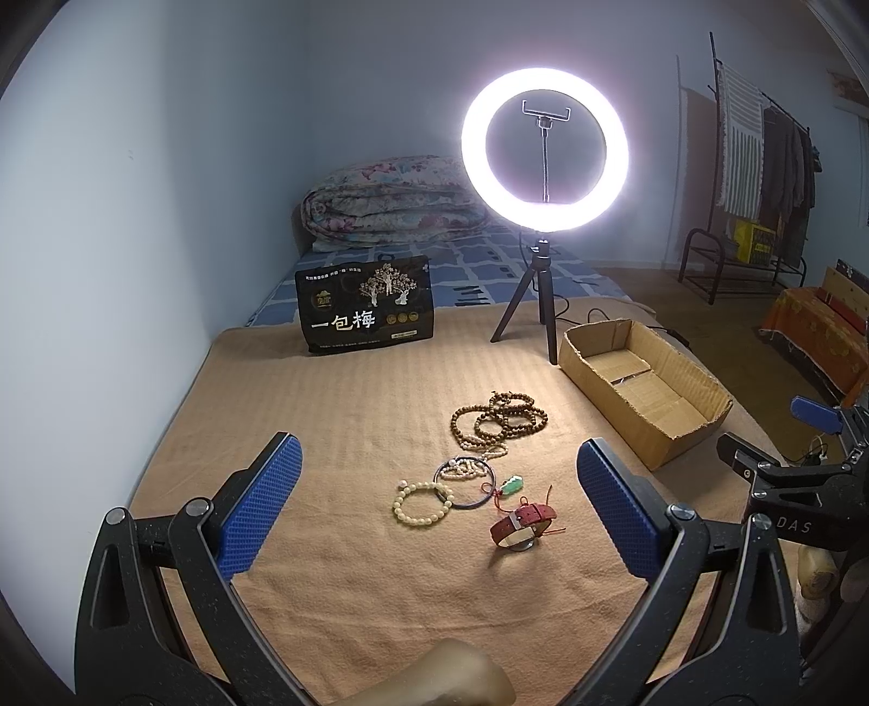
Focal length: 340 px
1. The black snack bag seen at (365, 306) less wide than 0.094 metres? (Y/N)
N.
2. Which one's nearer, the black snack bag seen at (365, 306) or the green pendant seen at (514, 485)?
green pendant
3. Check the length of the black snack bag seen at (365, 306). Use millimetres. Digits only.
235
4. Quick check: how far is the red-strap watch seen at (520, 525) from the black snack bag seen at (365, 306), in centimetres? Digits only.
43
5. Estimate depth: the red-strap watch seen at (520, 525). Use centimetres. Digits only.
25
